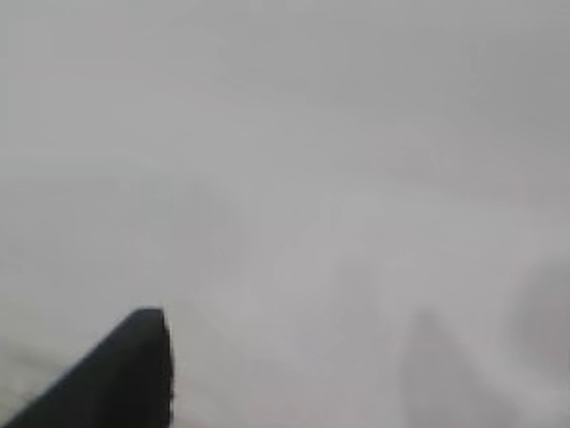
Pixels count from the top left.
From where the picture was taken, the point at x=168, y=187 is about 311 mm away.
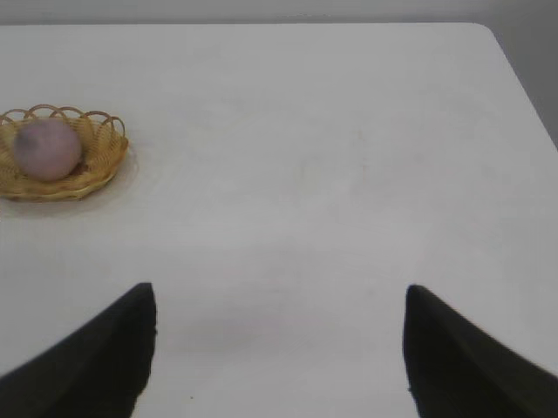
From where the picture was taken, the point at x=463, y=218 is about 420 mm away.
